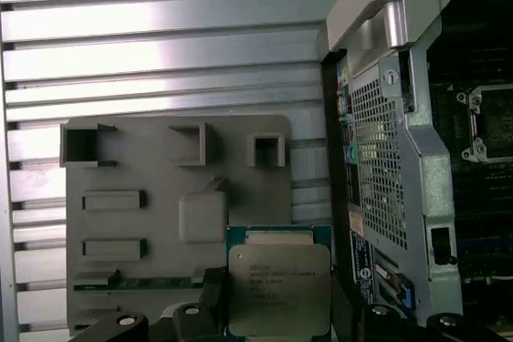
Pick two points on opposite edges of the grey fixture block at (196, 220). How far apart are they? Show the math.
True size ≈ 21.9 cm
Edge pixels: (66, 226), (291, 216)
Size in the image = sqrt((291 - 66)^2 + (226 - 216)^2) = 225 px
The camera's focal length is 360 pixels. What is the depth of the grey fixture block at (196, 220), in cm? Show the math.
Depth = focal length * true size / size in the image = 360 * 21.9 / 225 = 35.0 cm
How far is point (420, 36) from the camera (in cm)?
19.9
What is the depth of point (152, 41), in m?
0.362
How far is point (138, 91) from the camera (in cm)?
36.0
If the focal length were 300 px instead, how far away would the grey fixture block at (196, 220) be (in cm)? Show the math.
Depth = focal length * true size / size in the image = 300 * 21.9 / 225 = 29.2 cm
